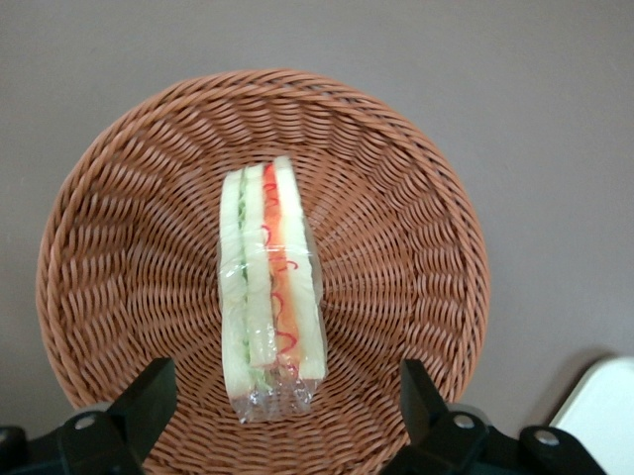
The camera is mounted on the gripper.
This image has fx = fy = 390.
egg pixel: not found
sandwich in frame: true
